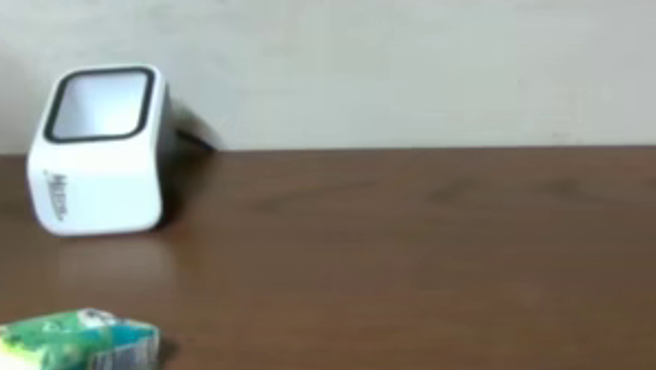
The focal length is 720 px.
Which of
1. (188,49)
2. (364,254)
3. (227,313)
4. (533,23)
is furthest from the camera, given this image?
(188,49)

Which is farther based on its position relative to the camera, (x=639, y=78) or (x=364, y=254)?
(x=639, y=78)

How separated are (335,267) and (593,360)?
16.7 centimetres

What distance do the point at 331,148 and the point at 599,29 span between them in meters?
0.232

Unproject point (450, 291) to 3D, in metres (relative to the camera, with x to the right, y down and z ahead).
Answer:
(0.073, 0.063, 0.416)

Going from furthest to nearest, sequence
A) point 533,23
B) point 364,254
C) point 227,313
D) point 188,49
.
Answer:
point 188,49 → point 533,23 → point 364,254 → point 227,313

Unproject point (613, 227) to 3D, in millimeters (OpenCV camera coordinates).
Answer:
(192, 29, 467)

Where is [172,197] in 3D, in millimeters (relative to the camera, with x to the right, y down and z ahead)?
(-118, 11, 559)

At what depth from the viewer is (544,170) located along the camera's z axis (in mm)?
551

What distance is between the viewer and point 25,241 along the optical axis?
51.1cm

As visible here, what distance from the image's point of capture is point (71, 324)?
1.121ft

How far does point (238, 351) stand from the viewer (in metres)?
0.380

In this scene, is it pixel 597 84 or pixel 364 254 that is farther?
pixel 597 84

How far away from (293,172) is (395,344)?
0.234m

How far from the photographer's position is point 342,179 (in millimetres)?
561

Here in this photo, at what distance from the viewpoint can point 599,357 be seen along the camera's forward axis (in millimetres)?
352

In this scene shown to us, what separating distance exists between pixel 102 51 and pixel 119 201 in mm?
171

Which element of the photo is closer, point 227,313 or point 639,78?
point 227,313

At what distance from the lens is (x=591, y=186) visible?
522mm

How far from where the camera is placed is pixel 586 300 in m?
0.396

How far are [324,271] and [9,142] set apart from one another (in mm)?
362

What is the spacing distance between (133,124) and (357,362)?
9.61 inches

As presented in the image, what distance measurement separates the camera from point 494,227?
1.572ft
